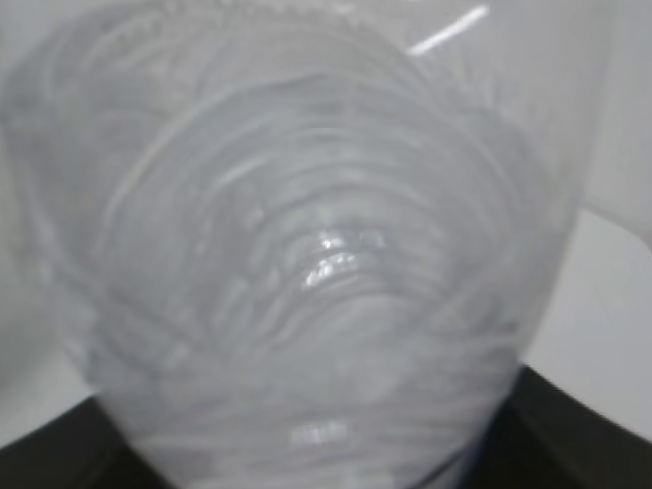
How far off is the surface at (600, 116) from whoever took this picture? Depth: 443 mm.
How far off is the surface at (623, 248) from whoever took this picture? Depth: 488 mm.
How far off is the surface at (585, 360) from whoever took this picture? Depth: 389 mm.
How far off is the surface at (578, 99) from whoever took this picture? Depth: 430 mm.
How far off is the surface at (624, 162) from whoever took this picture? Depth: 467 mm.
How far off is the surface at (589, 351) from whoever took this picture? Depth: 395 mm.
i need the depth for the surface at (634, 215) The surface at (634, 215) sits about 502 mm away.
